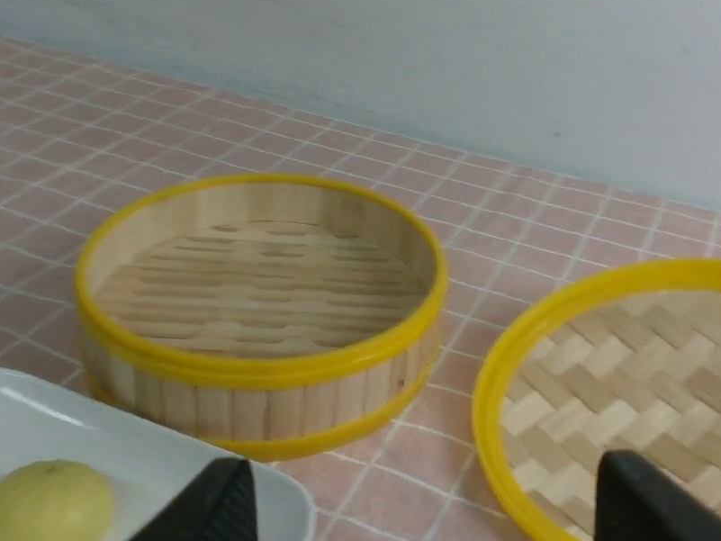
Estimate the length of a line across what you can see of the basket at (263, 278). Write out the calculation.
Actual span ≈ 20.1 cm
Edges: (80, 317), (437, 317)
Span in pixels = 437 − 80 = 357 px
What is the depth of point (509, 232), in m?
0.678
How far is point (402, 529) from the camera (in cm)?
42.1
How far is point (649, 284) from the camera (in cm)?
51.5
